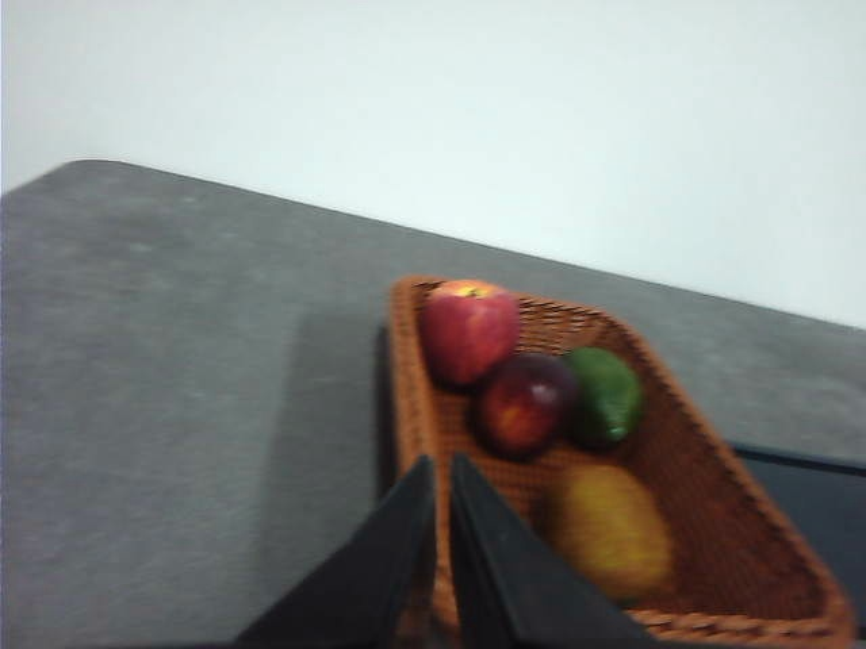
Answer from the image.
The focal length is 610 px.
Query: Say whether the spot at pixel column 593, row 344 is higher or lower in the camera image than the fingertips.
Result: Higher.
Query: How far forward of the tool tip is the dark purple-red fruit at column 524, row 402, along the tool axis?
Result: 20.9 cm.
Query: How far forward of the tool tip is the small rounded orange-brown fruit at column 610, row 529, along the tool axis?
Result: 12.6 cm.
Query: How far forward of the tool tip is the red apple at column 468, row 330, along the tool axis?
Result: 26.2 cm.
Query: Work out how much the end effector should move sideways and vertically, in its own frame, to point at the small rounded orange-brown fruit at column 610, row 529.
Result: Right by 7.6 cm, down by 11.5 cm.
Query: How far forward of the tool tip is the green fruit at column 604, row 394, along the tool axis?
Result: 24.0 cm.
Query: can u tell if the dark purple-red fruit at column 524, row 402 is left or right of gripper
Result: Right.
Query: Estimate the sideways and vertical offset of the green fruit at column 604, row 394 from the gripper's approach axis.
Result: Right by 10.0 cm, down by 10.4 cm.
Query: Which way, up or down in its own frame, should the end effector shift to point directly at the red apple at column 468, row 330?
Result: Down.
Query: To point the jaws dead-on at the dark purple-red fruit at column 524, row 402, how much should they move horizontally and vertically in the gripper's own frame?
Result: Right by 4.6 cm, down by 9.4 cm.
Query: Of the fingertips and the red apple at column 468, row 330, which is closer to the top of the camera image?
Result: The red apple at column 468, row 330.
